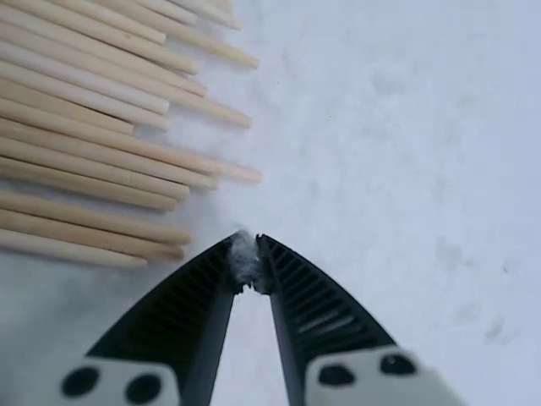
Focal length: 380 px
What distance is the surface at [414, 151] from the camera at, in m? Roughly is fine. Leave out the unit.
0.18
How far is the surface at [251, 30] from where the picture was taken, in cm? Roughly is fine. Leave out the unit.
16
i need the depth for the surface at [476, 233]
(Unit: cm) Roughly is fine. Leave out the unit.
19
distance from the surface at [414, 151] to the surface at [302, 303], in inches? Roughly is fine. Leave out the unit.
4
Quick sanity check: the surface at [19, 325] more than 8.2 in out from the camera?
nope
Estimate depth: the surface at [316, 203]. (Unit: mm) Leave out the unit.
161
